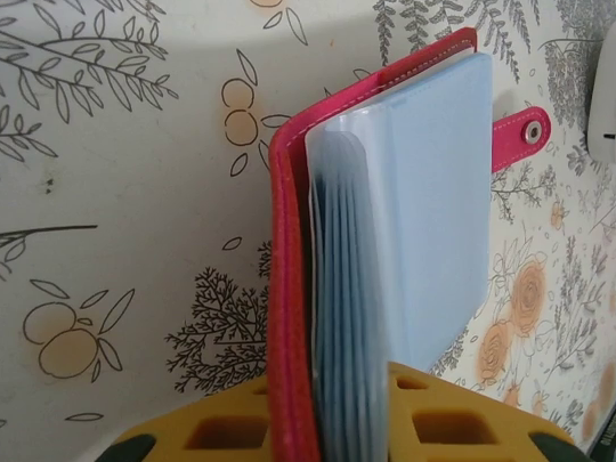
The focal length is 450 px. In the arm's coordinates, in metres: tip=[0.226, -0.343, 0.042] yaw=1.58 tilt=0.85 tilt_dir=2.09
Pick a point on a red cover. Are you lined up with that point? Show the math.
Red cover: at (297, 458)
Where the gripper would land if lowered vertically: (252, 347)
Gap right in the image ≈ -0.031 m, after correcting for the viewing angle (in raw pixels, the point is right of the landing spot)
Gap up in the image ≈ 0.007 m, after correcting for the viewing angle (in raw pixels, the point is below the landing spot)
Image right, in the arm's axes = (cos(yaw), sin(yaw)) = (cos(1.58), sin(1.58)) = (-0.009, 1.000)
Image up, in the arm's axes = (-sin(yaw), cos(yaw)) = (-1.000, -0.009)
Move = gap right · image right + gap up · image up = -0.031 · (-0.009, 1.000) + 0.007 · (-1.000, -0.009) = (-0.007, -0.031) m
New position = tip + move = (0.226, -0.343) + (-0.007, -0.031) = (0.219, -0.374) m
Length of the move = √((-0.007)² + (-0.031)²) = 0.032 m
Lined up (within 0.02 m)? 0.032 ≥ 0.02, so no
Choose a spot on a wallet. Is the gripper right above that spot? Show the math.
Wallet: at (439, 224)
Where the gripper would land if lowered vertically: (252, 347)
Gap right in the image ≈ 0.046 m
Gap up in the image ≈ 0.030 m
Image right, in the arm's axes = (cos(yaw), sin(yaw)) = (cos(1.58), sin(1.58)) = (-0.009, 1.000)
Image up, in the arm's axes = (-sin(yaw), cos(yaw)) = (-1.000, -0.009)
Move = gap right · image right + gap up · image up = 0.046 · (-0.009, 1.000) + 0.030 · (-1.000, -0.009) = (-0.030, 0.046) m
New position = tip + move = (0.226, -0.343) + (-0.030, 0.046) = (0.196, -0.297) m
Length of the move = √((-0.030)² + 0.046²) = 0.055 m
Lined up (within 0.02 m)? 0.055 ≥ 0.02, so no
